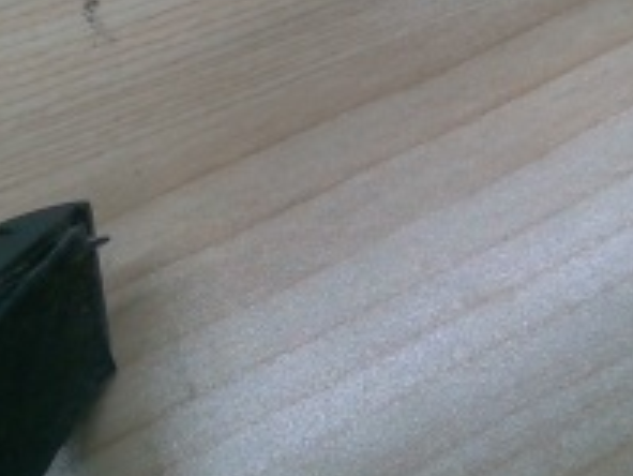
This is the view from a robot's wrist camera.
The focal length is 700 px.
(1) Looking at this photo, what's the depth of the surface at column 383, row 56? Report lengths in m. Reply in plain English.
Solution: The depth is 0.114m.
(2) closest to cam between the surface at column 294, row 220 and the surface at column 43, row 316? Reply in plain English.
Solution: The surface at column 43, row 316, I think.
(3) What's the depth of the surface at column 322, row 139 in this frame? Report lengths in m. Reply in plain English.
Solution: Roughly 0.109m from the viewpoint.
(4) Please give distance of the surface at column 43, row 316 from the surface at column 322, row 139. Report lengths in m. Reply in plain English.
Solution: roughly 0.051m
